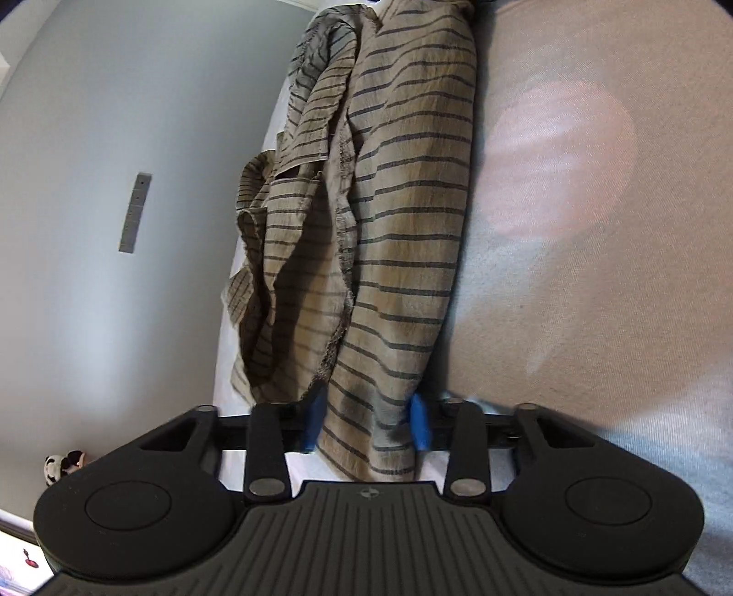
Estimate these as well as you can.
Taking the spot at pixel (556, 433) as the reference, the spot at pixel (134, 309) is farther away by 4.3 feet.
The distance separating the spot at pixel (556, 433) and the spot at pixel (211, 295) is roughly 5.6 feet.
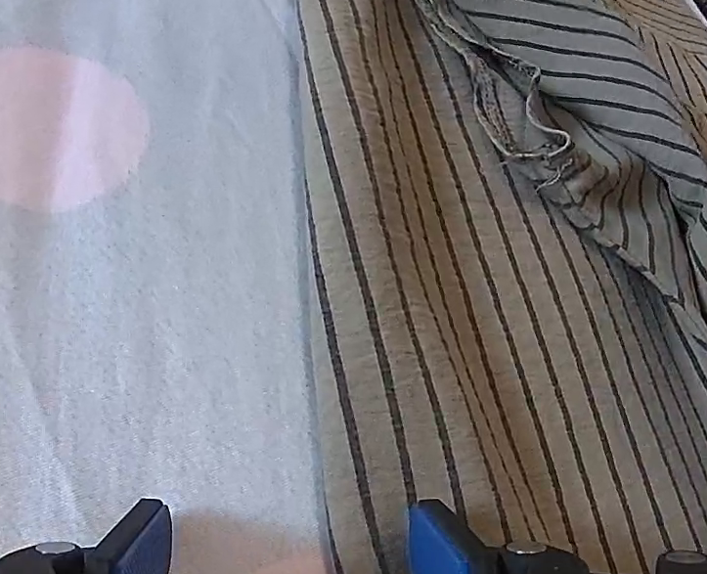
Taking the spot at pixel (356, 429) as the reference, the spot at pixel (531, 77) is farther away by 0.3 feet.
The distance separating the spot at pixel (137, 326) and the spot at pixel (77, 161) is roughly 0.2 feet.
